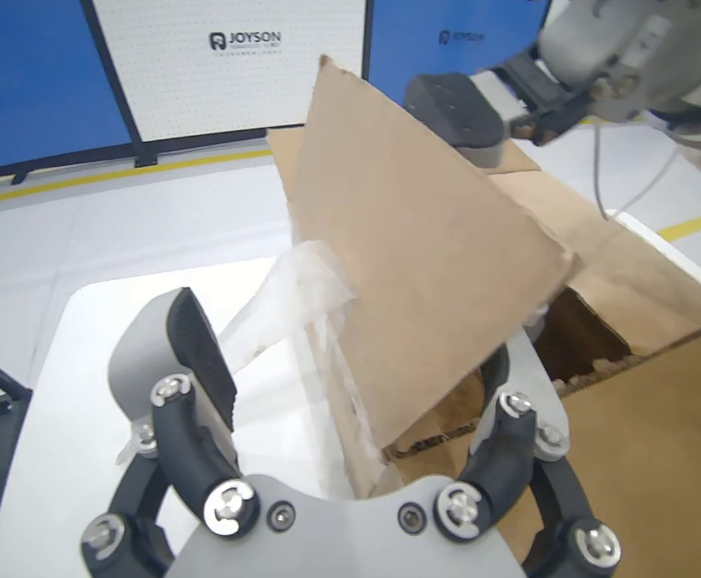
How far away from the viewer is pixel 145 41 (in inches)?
60.07

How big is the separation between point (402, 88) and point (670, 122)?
2.463 m

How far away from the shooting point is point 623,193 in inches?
73.67

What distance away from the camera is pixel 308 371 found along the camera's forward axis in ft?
1.128

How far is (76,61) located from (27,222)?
0.852 meters

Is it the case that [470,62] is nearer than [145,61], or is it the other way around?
[145,61]

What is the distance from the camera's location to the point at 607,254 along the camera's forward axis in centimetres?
27.2

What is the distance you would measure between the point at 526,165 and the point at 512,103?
27.1 cm

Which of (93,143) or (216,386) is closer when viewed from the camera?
(216,386)

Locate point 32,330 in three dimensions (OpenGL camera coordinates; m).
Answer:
(-1.136, -0.146, -1.024)

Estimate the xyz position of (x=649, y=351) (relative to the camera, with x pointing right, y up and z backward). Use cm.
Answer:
(20.0, -4.2, -20.1)

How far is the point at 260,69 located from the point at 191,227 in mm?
1083

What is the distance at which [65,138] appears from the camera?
65.48 inches

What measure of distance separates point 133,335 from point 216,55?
7.171 ft

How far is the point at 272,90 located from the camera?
1919 mm

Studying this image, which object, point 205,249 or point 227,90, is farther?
point 227,90

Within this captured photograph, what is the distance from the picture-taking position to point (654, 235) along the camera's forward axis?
0.573 meters

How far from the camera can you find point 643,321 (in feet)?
0.726

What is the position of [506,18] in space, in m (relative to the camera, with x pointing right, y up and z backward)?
(1.080, 1.873, -2.107)

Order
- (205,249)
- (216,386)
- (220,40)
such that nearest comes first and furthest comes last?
(216,386)
(205,249)
(220,40)

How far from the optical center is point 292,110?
2047 millimetres

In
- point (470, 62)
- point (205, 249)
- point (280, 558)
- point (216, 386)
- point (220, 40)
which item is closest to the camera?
point (280, 558)

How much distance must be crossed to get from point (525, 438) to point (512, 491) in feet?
0.049
